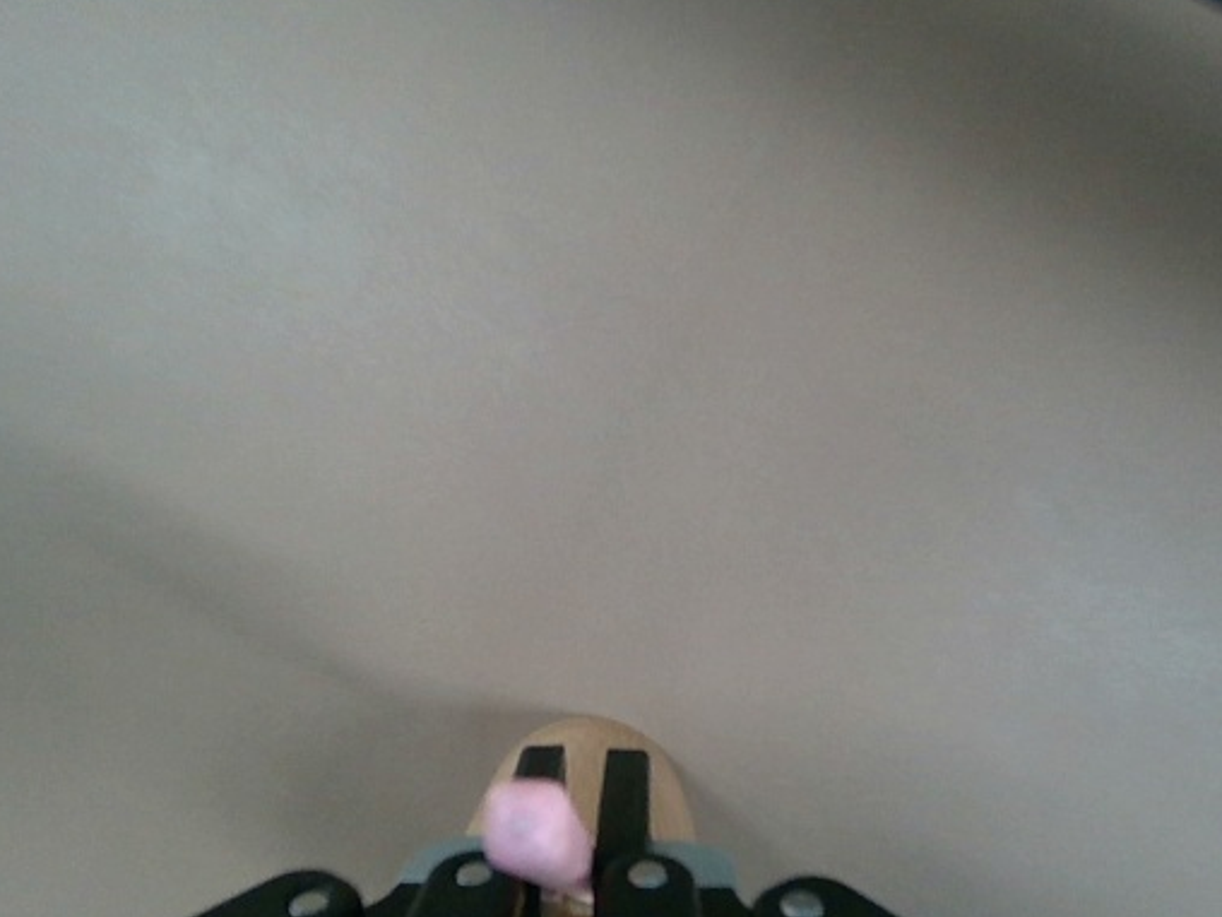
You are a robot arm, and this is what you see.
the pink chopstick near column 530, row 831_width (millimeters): 15
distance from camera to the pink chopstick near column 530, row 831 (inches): 5.0
